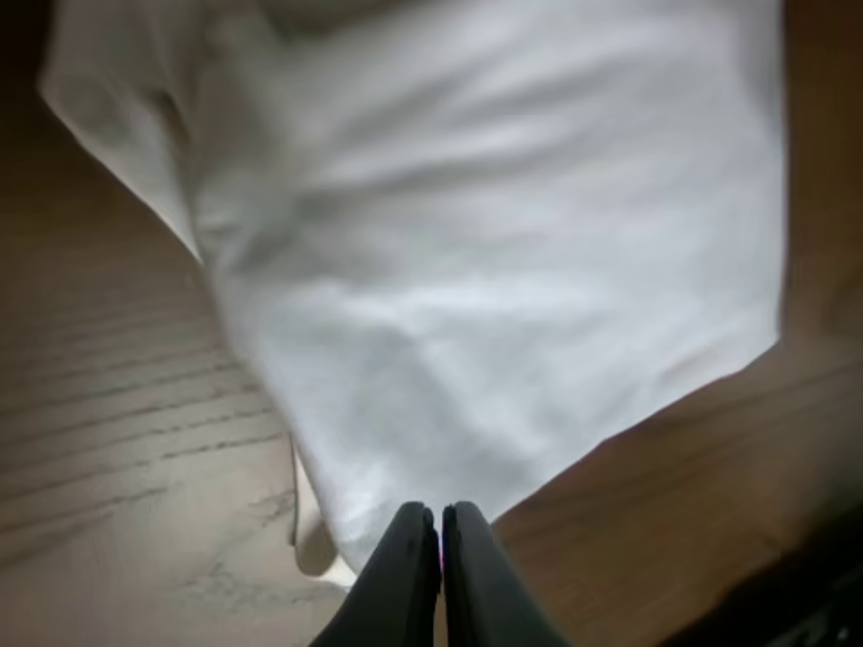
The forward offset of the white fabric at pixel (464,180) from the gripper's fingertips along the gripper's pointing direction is 10.0 cm.
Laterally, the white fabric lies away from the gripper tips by 0.8 cm to the right.
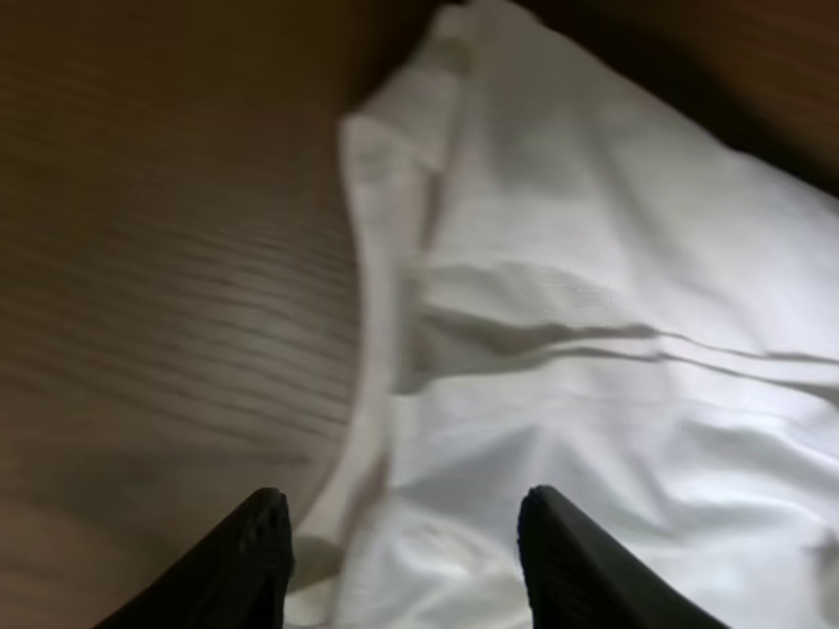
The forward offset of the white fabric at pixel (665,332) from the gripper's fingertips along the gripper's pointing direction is 9.6 cm.
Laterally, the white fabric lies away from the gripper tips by 8.6 cm to the right.
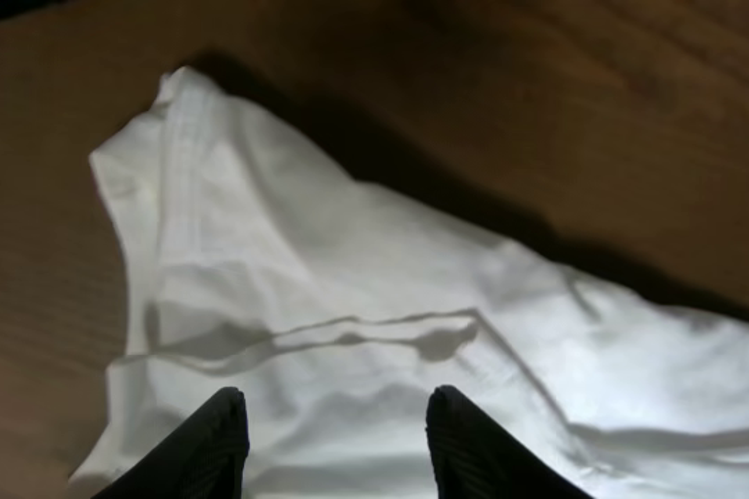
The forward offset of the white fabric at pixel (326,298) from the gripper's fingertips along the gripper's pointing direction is 8.1 cm.
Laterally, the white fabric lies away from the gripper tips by 0.4 cm to the left.
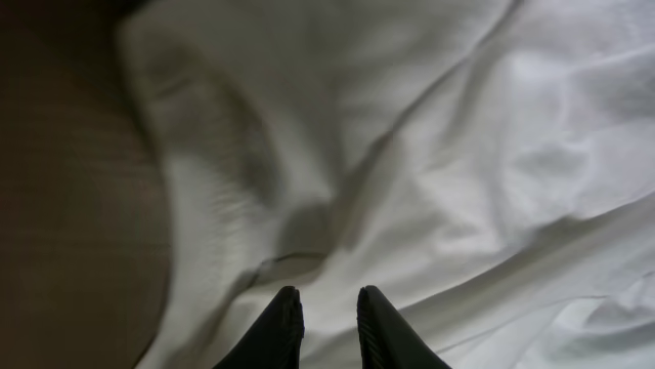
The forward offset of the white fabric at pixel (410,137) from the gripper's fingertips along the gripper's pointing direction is 4.5 cm.
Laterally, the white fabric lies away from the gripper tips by 3.0 cm to the right.
